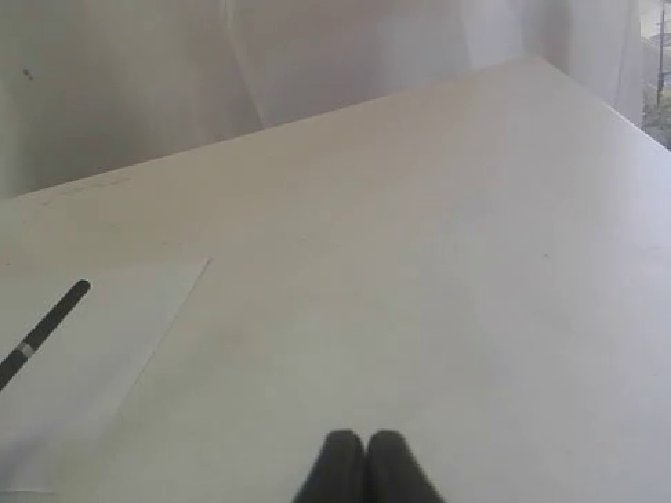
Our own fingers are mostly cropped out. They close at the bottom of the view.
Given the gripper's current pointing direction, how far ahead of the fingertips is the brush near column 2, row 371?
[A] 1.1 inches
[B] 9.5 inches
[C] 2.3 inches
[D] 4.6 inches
B
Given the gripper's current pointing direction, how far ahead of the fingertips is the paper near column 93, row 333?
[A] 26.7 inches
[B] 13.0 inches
B
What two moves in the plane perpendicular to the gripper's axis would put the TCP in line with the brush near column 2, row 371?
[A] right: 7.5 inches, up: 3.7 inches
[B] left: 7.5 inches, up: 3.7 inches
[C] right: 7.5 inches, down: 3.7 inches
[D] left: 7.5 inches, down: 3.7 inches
D
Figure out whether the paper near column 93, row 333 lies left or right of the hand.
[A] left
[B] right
A
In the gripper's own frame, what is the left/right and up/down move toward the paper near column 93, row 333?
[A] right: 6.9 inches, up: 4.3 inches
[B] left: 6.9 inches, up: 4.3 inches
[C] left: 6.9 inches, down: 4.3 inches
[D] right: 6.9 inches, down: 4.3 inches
C
